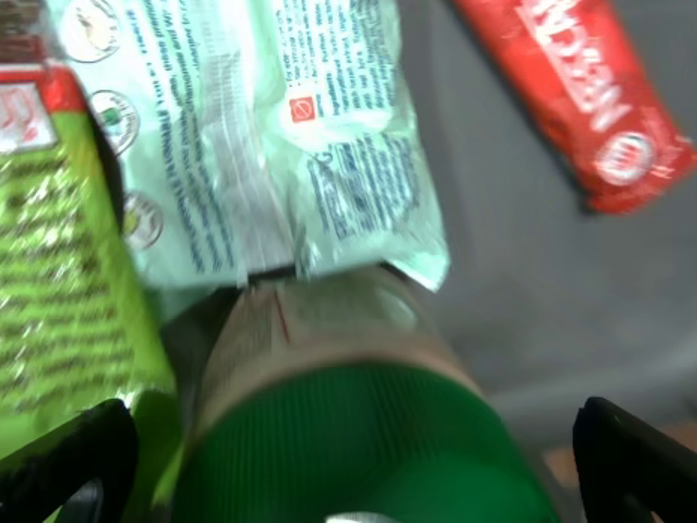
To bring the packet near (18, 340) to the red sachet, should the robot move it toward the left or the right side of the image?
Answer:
right
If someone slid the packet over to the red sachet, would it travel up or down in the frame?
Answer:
up
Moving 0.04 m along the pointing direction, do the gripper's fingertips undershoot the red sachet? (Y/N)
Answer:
Y.
